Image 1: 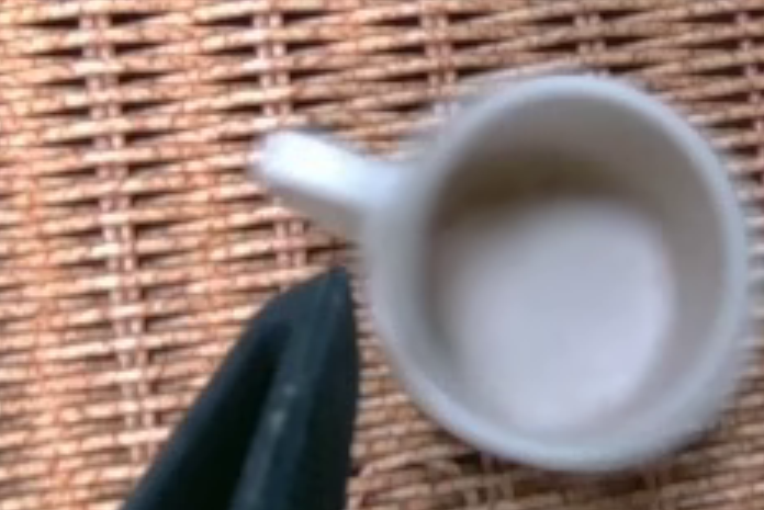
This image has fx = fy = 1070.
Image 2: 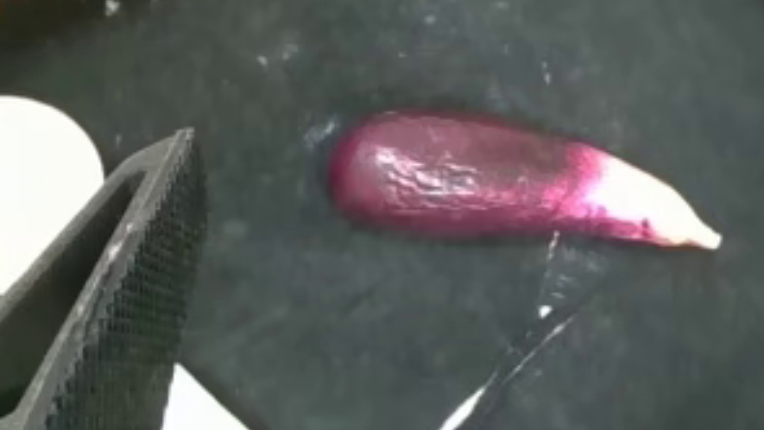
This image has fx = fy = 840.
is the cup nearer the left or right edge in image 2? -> left
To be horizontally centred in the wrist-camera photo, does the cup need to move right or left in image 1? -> left
